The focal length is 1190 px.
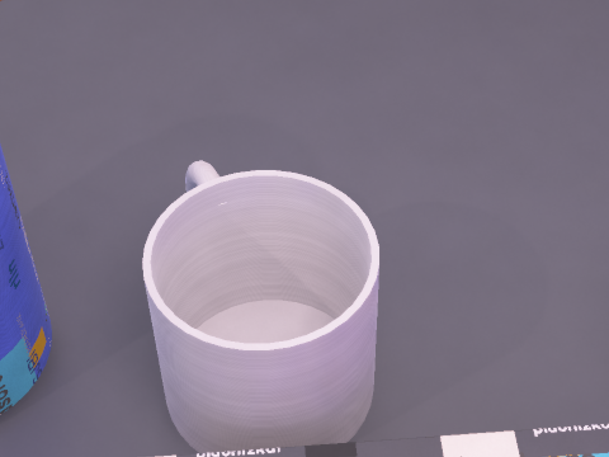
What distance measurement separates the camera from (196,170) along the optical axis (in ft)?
1.624

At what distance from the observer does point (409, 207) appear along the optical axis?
1.893 ft

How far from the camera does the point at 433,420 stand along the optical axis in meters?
0.496

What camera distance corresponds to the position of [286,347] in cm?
41.9

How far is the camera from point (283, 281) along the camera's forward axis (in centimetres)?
52.4

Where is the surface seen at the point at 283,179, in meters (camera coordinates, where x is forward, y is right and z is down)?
(0.476, -0.008, -0.020)

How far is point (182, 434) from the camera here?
0.492 meters

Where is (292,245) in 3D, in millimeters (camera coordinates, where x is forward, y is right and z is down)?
(505, -5, 7)

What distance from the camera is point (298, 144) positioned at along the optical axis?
0.608 meters

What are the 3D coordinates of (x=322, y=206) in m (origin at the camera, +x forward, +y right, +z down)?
(0.478, 0.007, -0.009)

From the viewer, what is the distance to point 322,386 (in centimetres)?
44.6

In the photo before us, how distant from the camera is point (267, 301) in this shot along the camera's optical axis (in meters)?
0.535
